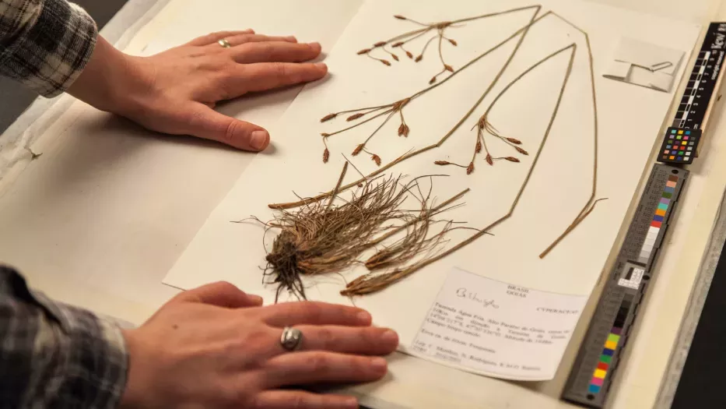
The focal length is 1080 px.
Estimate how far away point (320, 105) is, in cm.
86.1
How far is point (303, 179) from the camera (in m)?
0.801
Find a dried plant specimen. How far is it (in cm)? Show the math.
Location: (477, 148)
Endpoints: (271, 206), (594, 92)
Size in the image = sqrt((594 - 271)^2 + (206 - 92)^2) = 343 px
Actual size: about 24.5 cm
Distance = focal length * actual size / size in the image = 1080 * 24.5 / 343 = 77.1 cm
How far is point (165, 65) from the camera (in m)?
0.851
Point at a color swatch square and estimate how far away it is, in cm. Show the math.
Location: (679, 146)
Endpoints: (657, 160), (700, 130)
Size in the image = sqrt((700 - 657)^2 + (160 - 130)^2) = 52 px
Actual size: about 3.9 cm
Distance = focal length * actual size / size in the image = 1080 * 3.9 / 52 = 81.0 cm
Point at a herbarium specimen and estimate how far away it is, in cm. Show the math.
Location: (479, 148)
Endpoints: (283, 213), (591, 61)
Size in the image = sqrt((591 - 283)^2 + (213 - 61)^2) = 343 px
Actual size: about 25.4 cm
Distance = focal length * actual size / size in the image = 1080 * 25.4 / 343 = 80.0 cm
